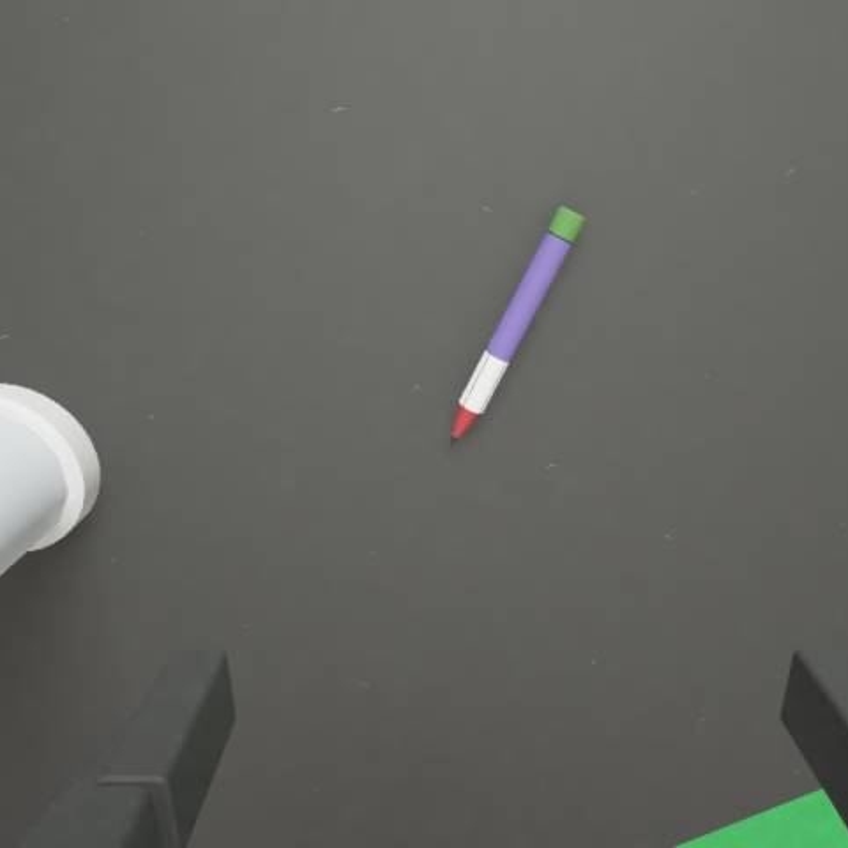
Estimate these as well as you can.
Seen from the wrist camera, the marker is offset from the fingertips by 2.3 cm right.
For the fingers to line up with the spot at pixel x=762, y=110, the hand should shift 13.0 cm right.
In the photo, the spot at pixel x=522, y=9 is found to the right of the gripper.
Depth-wise, along the approach, the marker lies in front of the fingers by 22.7 cm.
